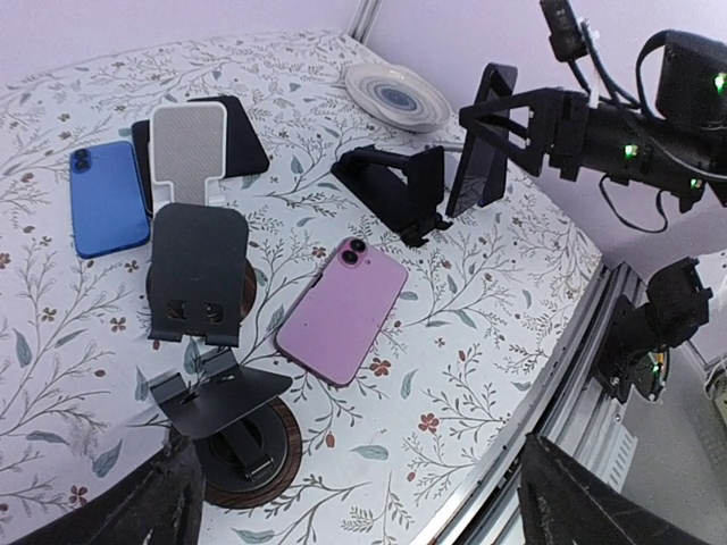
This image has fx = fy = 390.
I need to move sideways to line up with the blue phone @ (x=109, y=220), and the move is 225 millimetres left.
The black stand @ (x=218, y=411) is located 121 millimetres from the end effector's fingertips.
The remaining forward travel before the fingers are even with the blue phone @ (x=109, y=220) is 222 millimetres.
